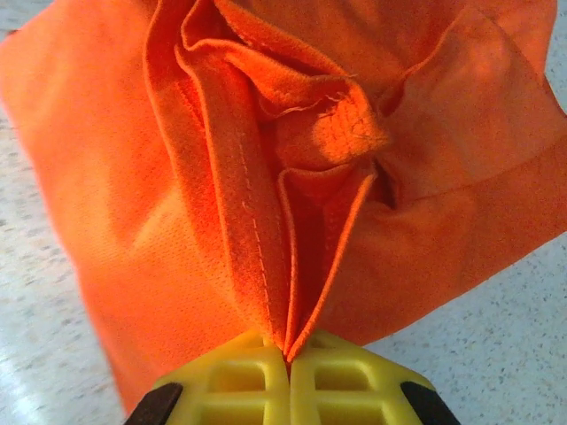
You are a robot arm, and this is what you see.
Input: how far is the surface at (226, 186) from the surface at (452, 328) in real life
Tell me briefly.
Output: approx 0.229 m
Input: Is the separation between the surface at (155, 54) and the camera under 0.07 m?
Output: No
Input: In this picture, how far from the camera is the surface at (16, 368)? Answer in a sentence.
Output: I'd say 0.177 m.
